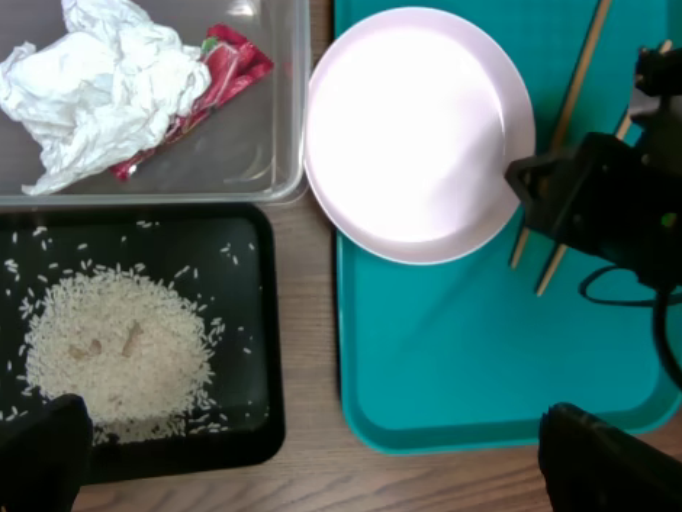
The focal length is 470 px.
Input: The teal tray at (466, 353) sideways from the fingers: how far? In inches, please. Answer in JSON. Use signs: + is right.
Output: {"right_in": 4.8}
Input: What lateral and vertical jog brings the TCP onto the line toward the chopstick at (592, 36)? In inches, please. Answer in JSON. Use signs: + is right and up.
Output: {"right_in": 8.9, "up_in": 2.5}
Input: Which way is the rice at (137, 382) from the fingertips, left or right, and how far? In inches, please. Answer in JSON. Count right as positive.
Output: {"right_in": -5.3}
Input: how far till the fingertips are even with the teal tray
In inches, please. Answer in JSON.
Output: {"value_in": 9.6}
